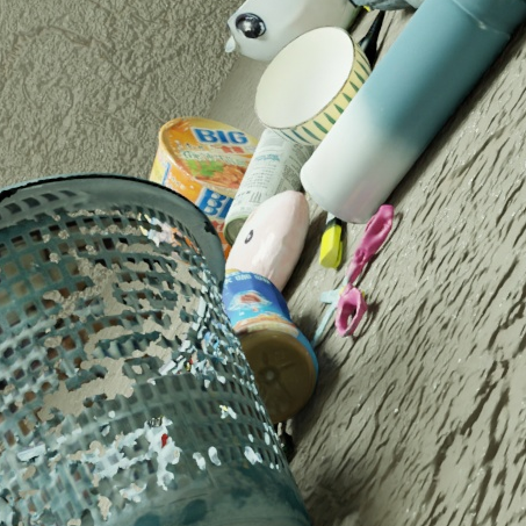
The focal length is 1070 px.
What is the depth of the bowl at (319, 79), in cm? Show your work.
Edges: (347, 32), (274, 130)
Physical size ≈ 11.6 cm
Size in pixels = sqrt((347 - 274)^2 + (130 - 32)^2) = 122 px
Distance from the camera = focal length * physical size / size in pixels = 1070 * 11.6 / 122 = 101.7 cm
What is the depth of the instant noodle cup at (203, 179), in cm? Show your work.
Edges: (255, 138), (224, 249)
Physical size ≈ 12.6 cm
Size in pixels = sqrt((255 - 224)^2 + (249 - 138)^2) = 115 px
Distance from the camera = focal length * physical size / size in pixels = 1070 * 12.6 / 115 = 117.2 cm
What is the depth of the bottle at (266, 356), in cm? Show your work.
Edges: (230, 271), (293, 416)
Physical size ≈ 11.3 cm
Size in pixels = sqrt((293 - 230)^2 + (416 - 271)^2) = 158 px
Distance from the camera = focal length * physical size / size in pixels = 1070 * 11.3 / 158 = 76.5 cm
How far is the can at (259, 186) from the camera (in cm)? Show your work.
Edges: (278, 132), (230, 243)
Physical size ≈ 12.2 cm
Size in pixels = sqrt((278 - 230)^2 + (243 - 132)^2) = 121 px
Distance from the camera = focal length * physical size / size in pixels = 1070 * 12.2 / 121 = 107.9 cm
